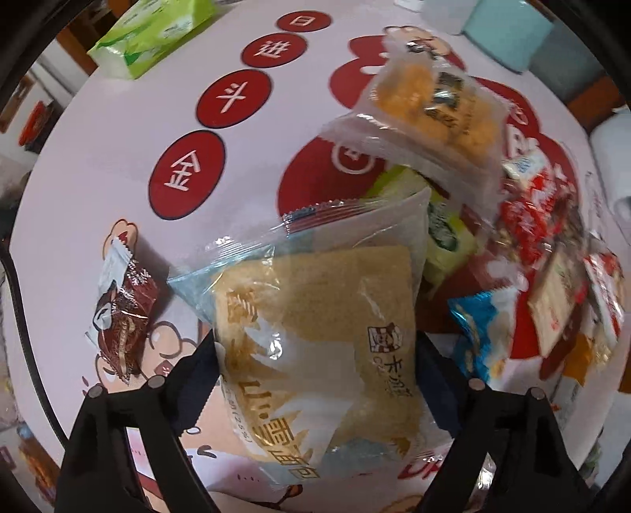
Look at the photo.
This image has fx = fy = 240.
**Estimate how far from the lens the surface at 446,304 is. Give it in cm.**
I'd say 10.2 centimetres.

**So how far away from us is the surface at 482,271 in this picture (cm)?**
Close to 10.0 centimetres.

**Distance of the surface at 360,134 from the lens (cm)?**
About 9.4 centimetres.

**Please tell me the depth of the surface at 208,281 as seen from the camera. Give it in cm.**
Its depth is about 8.2 centimetres.

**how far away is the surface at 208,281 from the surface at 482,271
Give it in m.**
0.124 metres or so.

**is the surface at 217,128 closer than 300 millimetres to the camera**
yes

